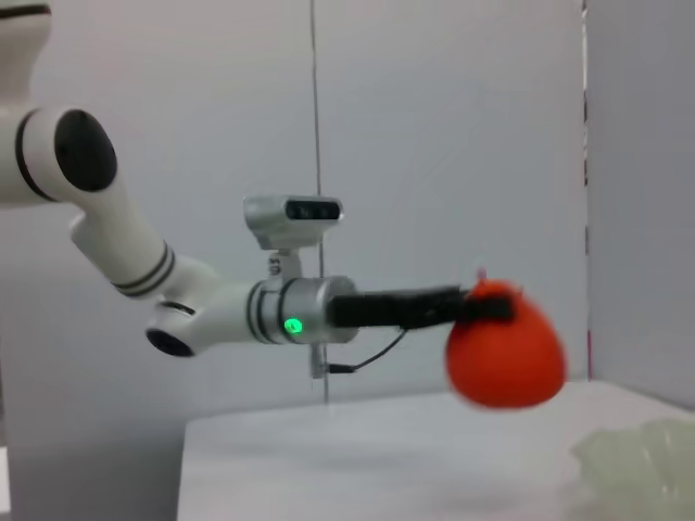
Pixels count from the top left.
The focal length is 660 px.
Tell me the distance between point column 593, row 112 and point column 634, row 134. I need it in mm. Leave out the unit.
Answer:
100
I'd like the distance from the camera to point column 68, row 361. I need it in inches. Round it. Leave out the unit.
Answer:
33
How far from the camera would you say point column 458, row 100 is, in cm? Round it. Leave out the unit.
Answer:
95
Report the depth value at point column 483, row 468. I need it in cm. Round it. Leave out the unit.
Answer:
65
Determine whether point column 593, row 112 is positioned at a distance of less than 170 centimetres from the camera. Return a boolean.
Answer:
True
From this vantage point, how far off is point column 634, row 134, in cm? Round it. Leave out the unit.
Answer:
89
